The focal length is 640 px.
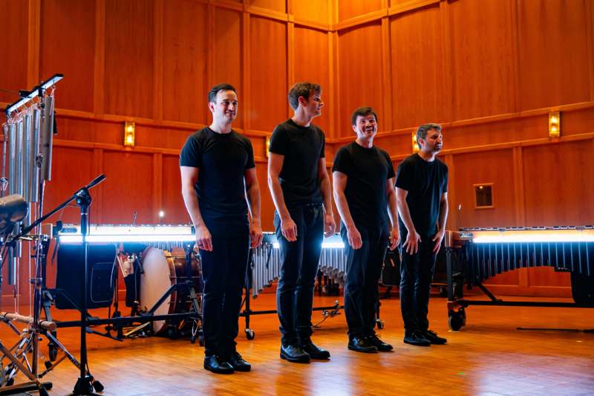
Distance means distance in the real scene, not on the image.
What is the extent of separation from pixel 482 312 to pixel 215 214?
175 inches

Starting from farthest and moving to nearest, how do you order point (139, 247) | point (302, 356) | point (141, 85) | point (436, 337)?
point (141, 85) → point (139, 247) → point (436, 337) → point (302, 356)

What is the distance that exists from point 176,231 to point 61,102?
454 centimetres

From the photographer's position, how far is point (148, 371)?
12.4 feet

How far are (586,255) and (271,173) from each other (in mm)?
2841

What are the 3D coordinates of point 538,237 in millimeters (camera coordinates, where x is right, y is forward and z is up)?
(1990, 5246, -324)

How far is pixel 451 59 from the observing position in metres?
10.1

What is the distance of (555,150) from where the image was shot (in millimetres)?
9047

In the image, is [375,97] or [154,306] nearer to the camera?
[154,306]

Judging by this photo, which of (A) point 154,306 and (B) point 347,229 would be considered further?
(A) point 154,306

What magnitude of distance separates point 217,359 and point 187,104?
6.93 metres

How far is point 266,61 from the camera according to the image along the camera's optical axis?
10836 millimetres

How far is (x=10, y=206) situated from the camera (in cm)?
285

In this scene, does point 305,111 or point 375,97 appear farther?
point 375,97

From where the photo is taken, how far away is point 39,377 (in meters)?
3.34

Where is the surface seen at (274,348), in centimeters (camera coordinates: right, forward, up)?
(-16, 462, -109)

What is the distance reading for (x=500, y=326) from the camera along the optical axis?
5762 mm

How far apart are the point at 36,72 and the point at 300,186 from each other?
241 inches

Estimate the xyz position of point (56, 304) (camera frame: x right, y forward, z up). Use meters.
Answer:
(-1.89, 5.01, -0.84)

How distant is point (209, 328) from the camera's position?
138 inches

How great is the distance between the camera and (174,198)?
31.9ft

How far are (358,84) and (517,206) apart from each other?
3544mm

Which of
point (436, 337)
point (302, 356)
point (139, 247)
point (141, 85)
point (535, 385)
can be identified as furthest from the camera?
point (141, 85)
